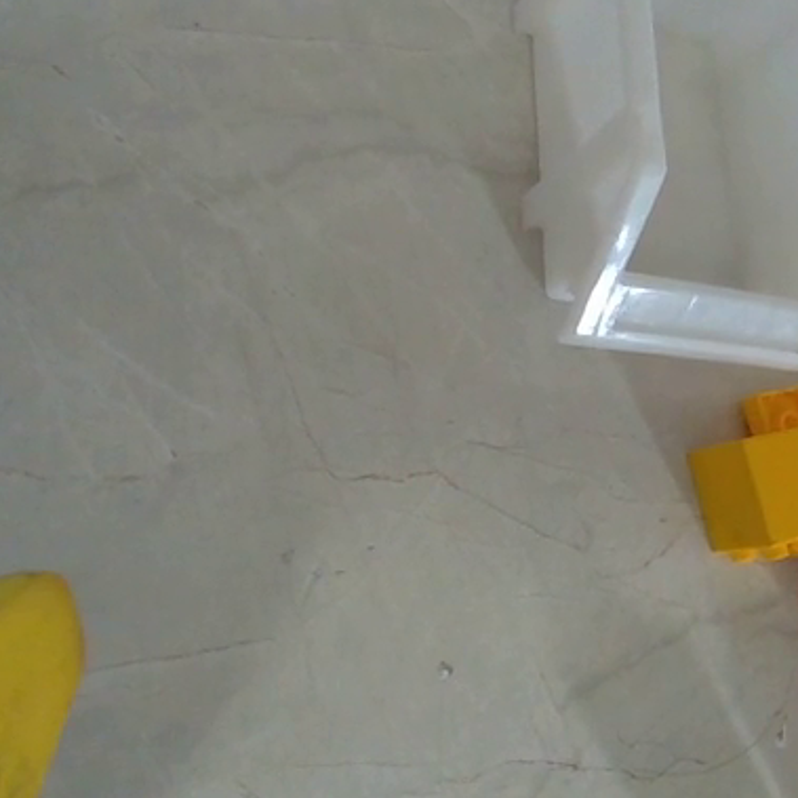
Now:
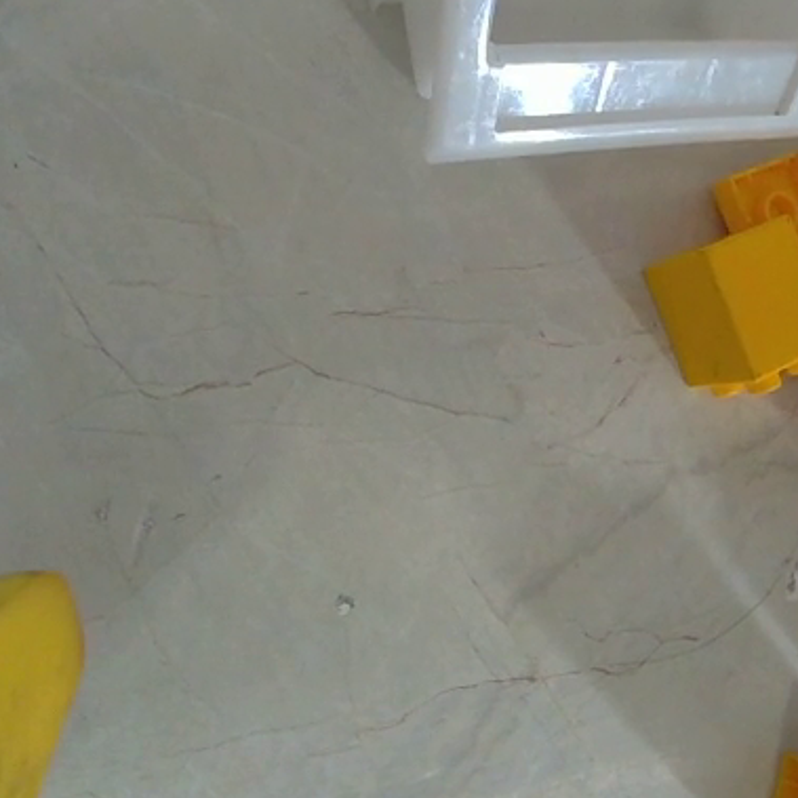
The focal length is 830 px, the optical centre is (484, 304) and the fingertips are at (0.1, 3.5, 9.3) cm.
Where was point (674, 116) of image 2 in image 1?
[728, 341]
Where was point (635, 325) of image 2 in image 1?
[677, 495]
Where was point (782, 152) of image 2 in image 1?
[796, 383]
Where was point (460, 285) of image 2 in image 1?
[557, 438]
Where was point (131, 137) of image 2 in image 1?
[351, 287]
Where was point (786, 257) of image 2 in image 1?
out of view
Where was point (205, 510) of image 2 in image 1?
[357, 572]
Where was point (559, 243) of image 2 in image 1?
[629, 421]
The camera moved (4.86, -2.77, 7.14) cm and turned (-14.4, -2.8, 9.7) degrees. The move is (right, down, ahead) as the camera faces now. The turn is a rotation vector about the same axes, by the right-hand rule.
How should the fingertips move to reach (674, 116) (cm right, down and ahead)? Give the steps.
Same point in image 1: (728, 341)
Lens distortion: small
Corrected for the turn = (728, 341) rotated by (14.4, 2.8, -9.7) degrees = (765, 82)
Shift in x = 765 − 674 = 91 px
Pixels from centre = 765 − 484 = 281 px
Depth = (focal length × move right − pixels from centre × move ahead) ÷ shift = (830 × 4.86 − 281 × 7.14) ÷ 91 = (4033.8 − 2006.34) ÷ 91 = 2027.46 ÷ 91 = 22.3 cm
Right of the camera = (x − centre x) × depth ÷ focal length = (674 − 484) × 22.3 ÷ 830 = 5.1 cm
Down from the camera = (y − centre y) × depth ÷ focal length = (116 − 304) × 22.3 ÷ 830 = -5.1 cm
From the fingertips = (right, down, depth) − fingertips = (5.1, -5.1, 22.3) − (0.1, 3.5, 9.3) = (5.0, -8.6, 13.0) cm
If I closed now, would that point be between the fingertips? no
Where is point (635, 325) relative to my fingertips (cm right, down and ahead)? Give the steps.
Same point in image 1: (677, 495)
Lens distortion: small
Corrected for the turn = (677, 495) rotated by (14.4, 2.8, -9.7) degrees = (728, 247)
Shift in x = 728 − 635 = 93 px
Pixels from centre = 728 − 484 = 244 px
Depth = (focal length × move right − pixels from centre × move ahead) ÷ shift = (830 × 4.86 − 244 × 7.14) ÷ 93 = (4033.8 − 1742.16) ÷ 93 = 2291.64 ÷ 93 = 24.6 cm
Right of the camera = (x − centre x) × depth ÷ focal length = (635 − 484) × 24.6 ÷ 830 = 4.5 cm
Down from the camera = (y − centre y) × depth ÷ focal length = (325 − 304) × 24.6 ÷ 830 = 0.6 cm
From the fingertips = (right, down, depth) − fingertips = (4.5, 0.6, 24.6) − (0.1, 3.5, 9.3) = (4.4, -2.9, 15.3) cm
If I closed now, would that point be between the fingertips? no
